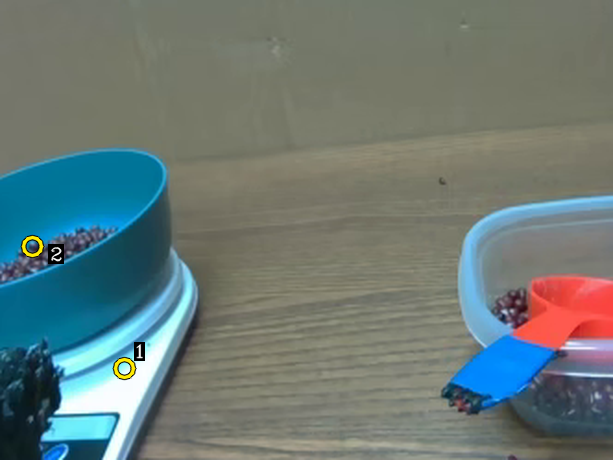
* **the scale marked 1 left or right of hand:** Left
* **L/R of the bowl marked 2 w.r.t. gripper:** Left
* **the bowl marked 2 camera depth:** 0.432 meters
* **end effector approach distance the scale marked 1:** 0.192 meters
